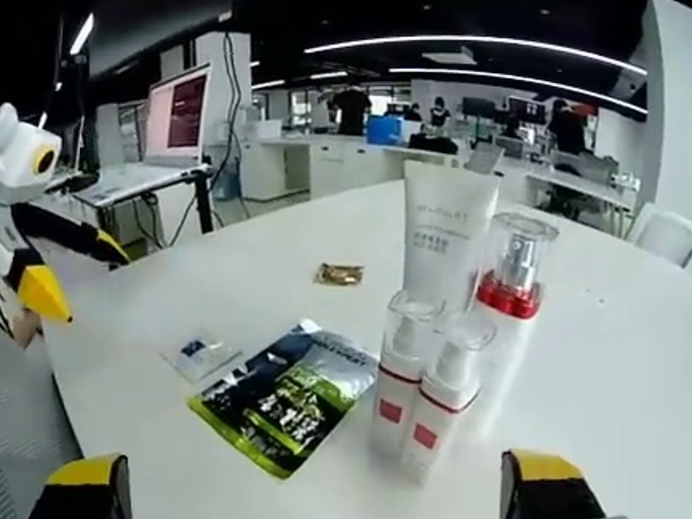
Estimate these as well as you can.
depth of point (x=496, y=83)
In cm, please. 453.7 cm
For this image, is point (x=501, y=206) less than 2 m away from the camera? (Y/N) Y
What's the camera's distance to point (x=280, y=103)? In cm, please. 497.5 cm
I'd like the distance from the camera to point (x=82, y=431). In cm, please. 19.9 cm
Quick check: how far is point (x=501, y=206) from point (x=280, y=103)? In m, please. 4.910 m
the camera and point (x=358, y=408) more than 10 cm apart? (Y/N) Y
